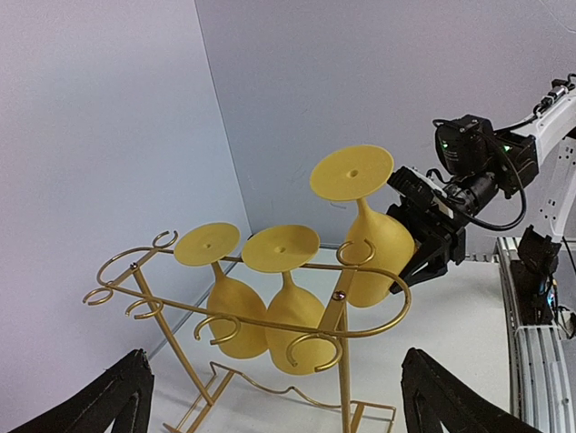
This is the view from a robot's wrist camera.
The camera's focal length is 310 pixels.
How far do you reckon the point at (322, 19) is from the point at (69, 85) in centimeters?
55 cm.
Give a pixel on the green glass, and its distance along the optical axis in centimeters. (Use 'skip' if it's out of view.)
skip
